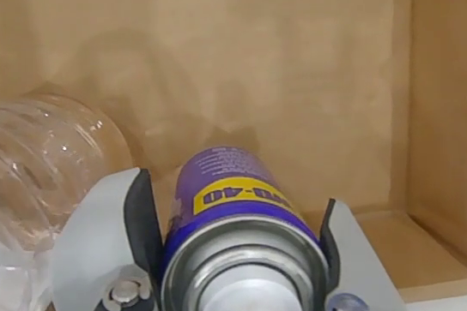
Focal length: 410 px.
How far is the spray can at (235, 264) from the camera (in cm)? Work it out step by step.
Actual size ≈ 4.4 cm
Edge pixels: (164, 251), (326, 281)
Size in the image = sqrt((326 - 164)^2 + (281 - 251)^2) = 165 px
Distance = focal length * actual size / size in the image = 410 * 4.4 / 165 = 10.9 cm
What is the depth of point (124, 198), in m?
0.117
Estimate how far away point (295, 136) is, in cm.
20.0
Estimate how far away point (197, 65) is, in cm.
18.5
